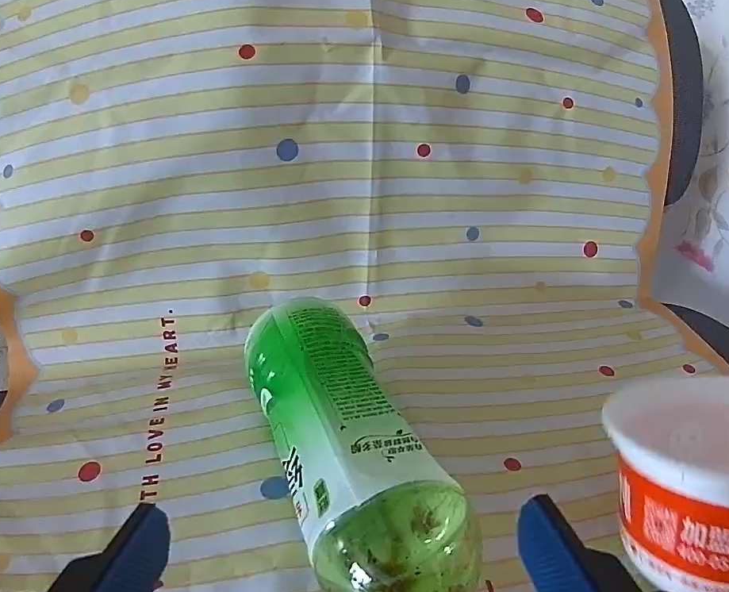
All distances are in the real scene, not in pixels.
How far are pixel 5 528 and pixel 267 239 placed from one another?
0.823 feet

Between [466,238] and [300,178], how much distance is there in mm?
143

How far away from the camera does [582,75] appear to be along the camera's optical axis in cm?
35.6

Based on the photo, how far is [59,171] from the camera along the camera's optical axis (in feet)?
0.887

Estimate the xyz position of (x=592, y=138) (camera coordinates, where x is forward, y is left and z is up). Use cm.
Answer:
(37.7, -19.6, 14.3)

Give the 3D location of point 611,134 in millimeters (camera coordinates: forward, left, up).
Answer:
(379, -217, 151)

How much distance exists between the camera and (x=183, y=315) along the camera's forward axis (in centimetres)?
34.3

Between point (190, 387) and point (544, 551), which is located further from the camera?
point (190, 387)

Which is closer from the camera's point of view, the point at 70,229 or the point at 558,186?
the point at 70,229

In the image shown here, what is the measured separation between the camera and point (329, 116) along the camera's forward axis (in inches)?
12.12

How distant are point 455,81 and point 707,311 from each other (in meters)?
0.583

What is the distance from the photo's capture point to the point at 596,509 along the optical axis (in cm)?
22.3

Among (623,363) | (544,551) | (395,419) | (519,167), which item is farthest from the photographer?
(519,167)

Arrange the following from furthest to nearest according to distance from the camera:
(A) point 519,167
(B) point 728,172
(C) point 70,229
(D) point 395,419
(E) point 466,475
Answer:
1. (B) point 728,172
2. (A) point 519,167
3. (C) point 70,229
4. (E) point 466,475
5. (D) point 395,419

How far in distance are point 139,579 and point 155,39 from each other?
0.299 metres

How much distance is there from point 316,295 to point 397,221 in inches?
3.23

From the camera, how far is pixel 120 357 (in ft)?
1.100

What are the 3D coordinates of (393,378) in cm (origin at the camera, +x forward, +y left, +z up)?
(30.8, -1.9, -5.2)

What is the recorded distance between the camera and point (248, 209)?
0.317 meters

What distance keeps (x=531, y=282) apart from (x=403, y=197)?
5.67 inches

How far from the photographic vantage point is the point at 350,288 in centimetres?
37.3

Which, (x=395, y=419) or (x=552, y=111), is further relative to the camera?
(x=552, y=111)

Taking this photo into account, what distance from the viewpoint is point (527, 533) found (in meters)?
0.103
